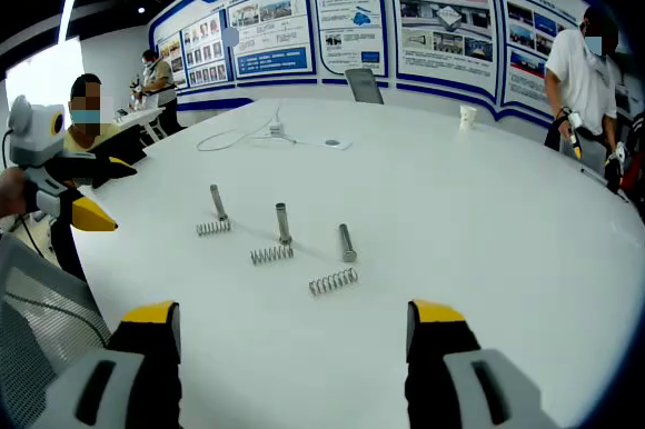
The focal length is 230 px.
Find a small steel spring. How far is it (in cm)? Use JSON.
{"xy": [279, 252], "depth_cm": 28.2}
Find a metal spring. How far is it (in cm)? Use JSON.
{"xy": [348, 276], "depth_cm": 23.9}
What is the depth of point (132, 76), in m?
3.35
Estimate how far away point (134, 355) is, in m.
0.06
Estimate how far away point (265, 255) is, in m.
0.28
